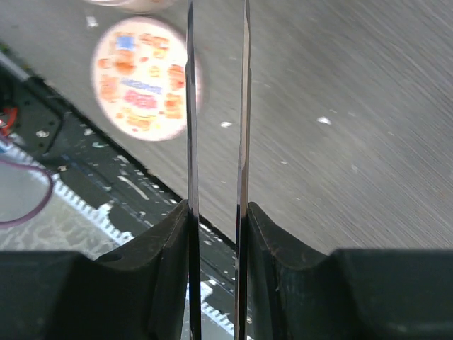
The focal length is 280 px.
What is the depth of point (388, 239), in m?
0.326
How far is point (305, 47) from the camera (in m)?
0.272
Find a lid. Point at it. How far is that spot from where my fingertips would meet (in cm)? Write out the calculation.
Where the fingertips would meet: pixel (218, 206), depth ≈ 14.9 cm
Lid: pixel (140, 54), depth ≈ 29.7 cm
Ahead = object depth - fingertip depth = 29.7 - 14.9 = 14.8 cm
Right of the fingertips ≈ -8.6 cm
Down from the fingertips ≈ -14.5 cm
Distance = √(ahead² + right² + down²) = √(14.8² + (-8.6)² + (-14.5)²) = 22.4 cm
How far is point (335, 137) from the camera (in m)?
0.297
